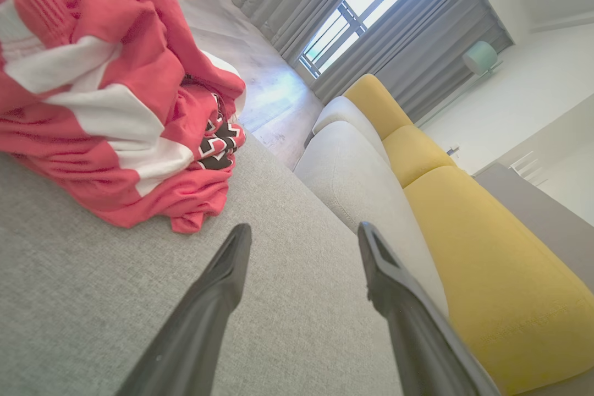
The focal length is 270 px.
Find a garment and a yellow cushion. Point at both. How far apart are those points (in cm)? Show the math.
Garment: pixel (91, 92), depth ≈ 13.0 cm
Yellow cushion: pixel (529, 320), depth ≈ 68.8 cm
Offset across the image ≈ 79.0 cm
Depth offset = 68.8 - 13.0 = 55.8 cm
Distance = sqrt(offset across the image^2 + depth offset^2) = sqrt(79.0^2 + 55.8^2) = 96.7 cm
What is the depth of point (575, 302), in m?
0.659
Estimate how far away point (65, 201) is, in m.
0.154
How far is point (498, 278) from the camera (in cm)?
81.5
